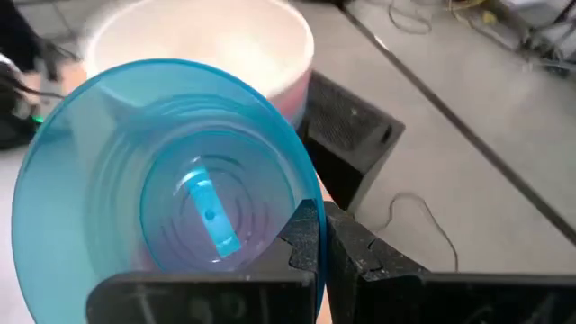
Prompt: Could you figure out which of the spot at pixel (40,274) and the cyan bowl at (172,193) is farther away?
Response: cyan bowl at (172,193)

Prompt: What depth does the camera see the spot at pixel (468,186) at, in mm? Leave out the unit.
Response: 1497

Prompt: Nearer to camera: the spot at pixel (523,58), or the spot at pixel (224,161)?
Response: spot at pixel (224,161)

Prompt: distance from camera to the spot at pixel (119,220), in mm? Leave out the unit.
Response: 148

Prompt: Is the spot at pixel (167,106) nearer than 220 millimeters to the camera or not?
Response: yes

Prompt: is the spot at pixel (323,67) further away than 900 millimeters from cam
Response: yes

